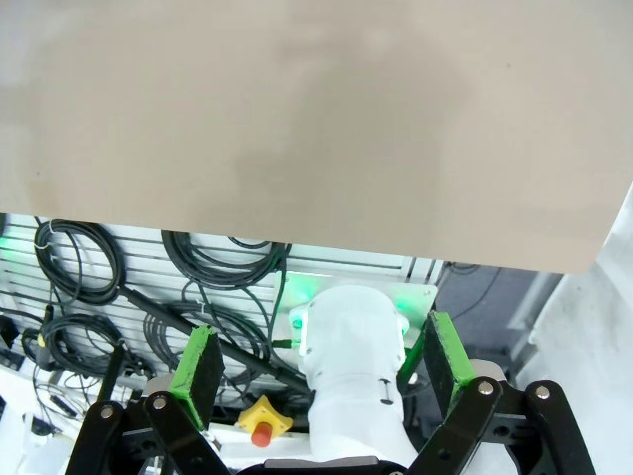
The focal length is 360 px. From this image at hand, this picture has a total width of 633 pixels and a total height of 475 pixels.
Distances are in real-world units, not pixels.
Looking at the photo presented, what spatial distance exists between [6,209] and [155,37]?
0.274 m

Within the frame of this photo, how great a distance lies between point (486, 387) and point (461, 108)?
0.221m

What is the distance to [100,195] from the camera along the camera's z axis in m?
0.297

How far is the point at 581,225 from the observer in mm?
298

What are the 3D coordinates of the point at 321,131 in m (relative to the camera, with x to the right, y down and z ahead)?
(0.004, -0.079, 0.264)

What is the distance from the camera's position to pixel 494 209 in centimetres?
29.4

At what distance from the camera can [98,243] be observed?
48.8cm

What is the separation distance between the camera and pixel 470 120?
0.253 m

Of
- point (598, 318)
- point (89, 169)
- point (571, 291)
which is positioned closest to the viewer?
point (89, 169)

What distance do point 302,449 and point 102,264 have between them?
522mm

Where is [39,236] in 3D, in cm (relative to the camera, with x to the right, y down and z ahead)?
(-45.6, -0.5, 47.5)

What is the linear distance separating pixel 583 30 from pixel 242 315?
0.581 metres

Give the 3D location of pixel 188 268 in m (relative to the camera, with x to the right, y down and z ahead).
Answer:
(-0.187, 0.045, 0.509)

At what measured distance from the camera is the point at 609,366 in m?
1.001

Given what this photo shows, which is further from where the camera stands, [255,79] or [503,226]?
[503,226]

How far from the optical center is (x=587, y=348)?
115.2 centimetres

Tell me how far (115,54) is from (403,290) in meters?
0.467

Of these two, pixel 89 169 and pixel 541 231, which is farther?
pixel 541 231

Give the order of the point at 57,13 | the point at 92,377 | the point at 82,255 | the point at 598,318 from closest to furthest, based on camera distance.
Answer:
1. the point at 57,13
2. the point at 82,255
3. the point at 92,377
4. the point at 598,318

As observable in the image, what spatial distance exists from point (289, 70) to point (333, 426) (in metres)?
0.347

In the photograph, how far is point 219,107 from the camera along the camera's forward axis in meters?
0.255

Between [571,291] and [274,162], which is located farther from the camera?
[571,291]

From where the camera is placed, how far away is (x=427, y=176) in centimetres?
28.0
